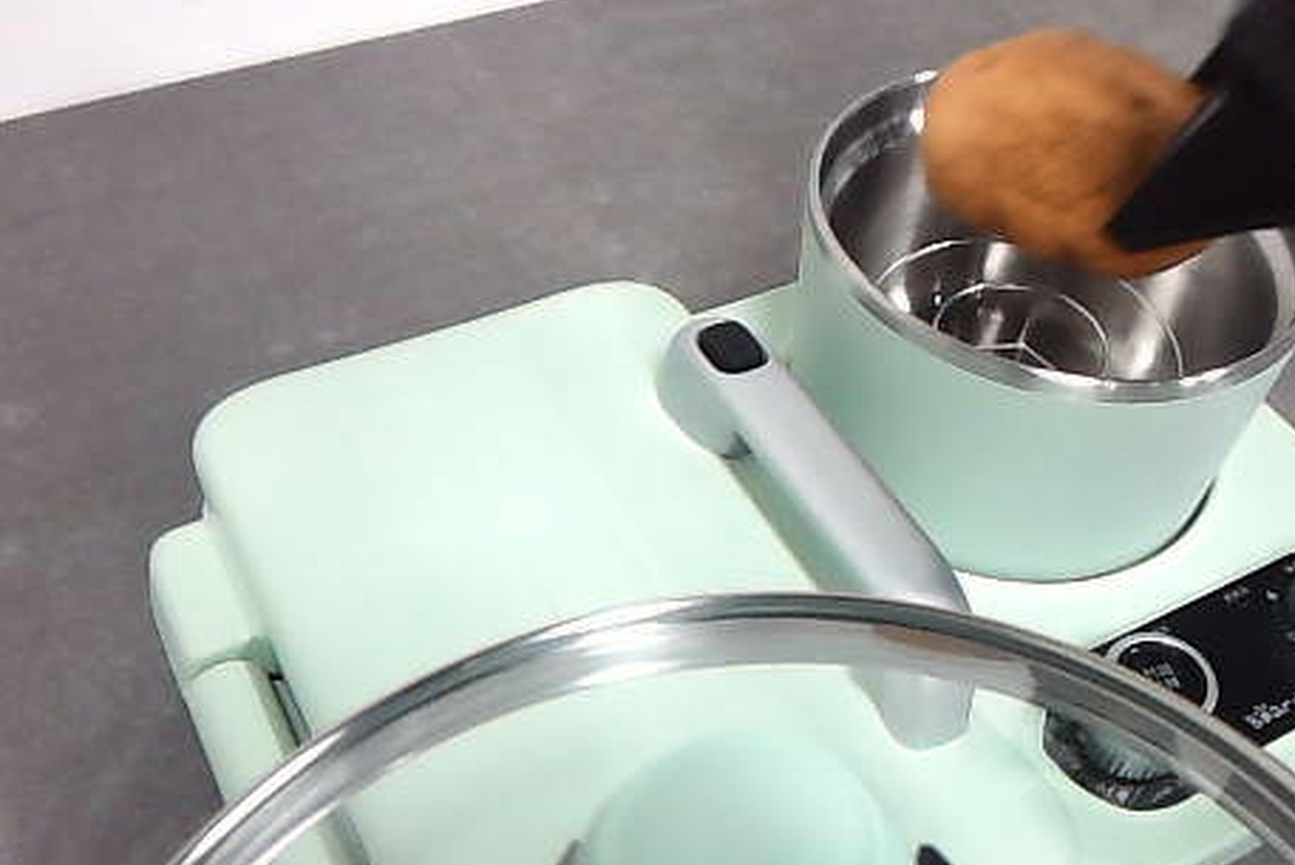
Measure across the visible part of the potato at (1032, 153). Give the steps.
Real span ≈ 6.8 cm
Opposite edges: (925, 153), (1157, 153)
Span in the image = 1157 - 925 = 232 px
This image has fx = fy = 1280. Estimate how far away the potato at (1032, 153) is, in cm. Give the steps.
Distance = focal length · real span / span in the image = 1280 · 6.8 / 232 = 37.5 cm
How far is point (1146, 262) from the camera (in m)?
0.381
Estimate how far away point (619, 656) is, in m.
0.188
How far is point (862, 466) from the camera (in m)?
0.345
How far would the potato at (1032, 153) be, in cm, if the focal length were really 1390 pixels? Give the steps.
Distance = focal length · real span / span in the image = 1390 · 6.8 / 232 = 40.7 cm
